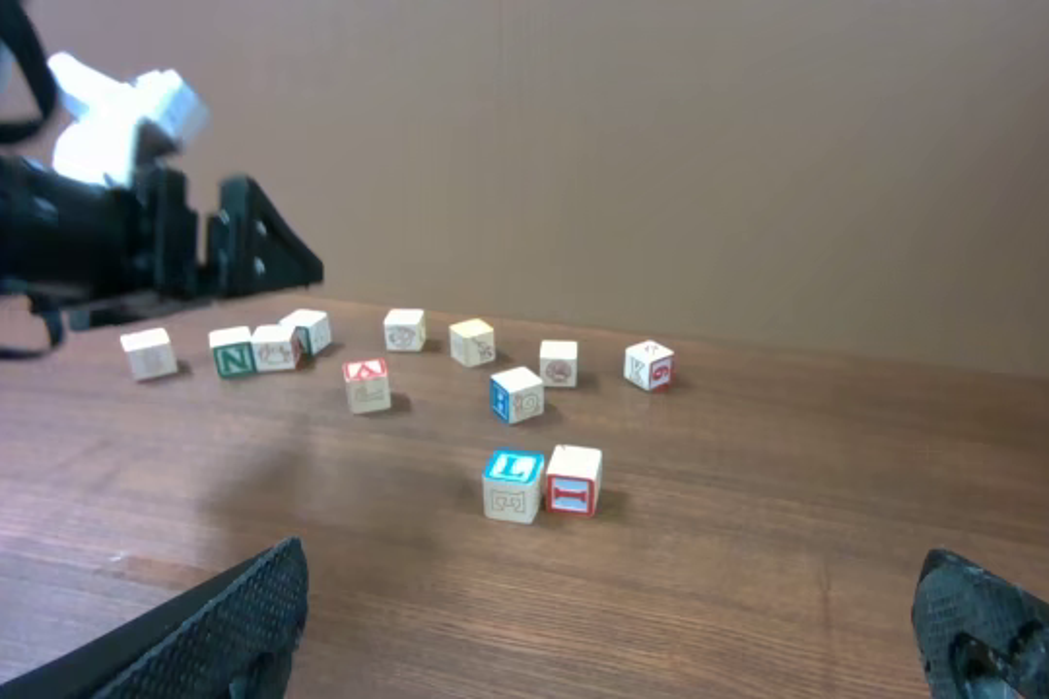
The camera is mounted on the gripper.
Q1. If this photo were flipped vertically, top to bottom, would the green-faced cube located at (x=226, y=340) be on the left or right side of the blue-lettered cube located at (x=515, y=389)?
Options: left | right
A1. left

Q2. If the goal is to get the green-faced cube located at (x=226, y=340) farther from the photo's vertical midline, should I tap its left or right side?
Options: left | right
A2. right

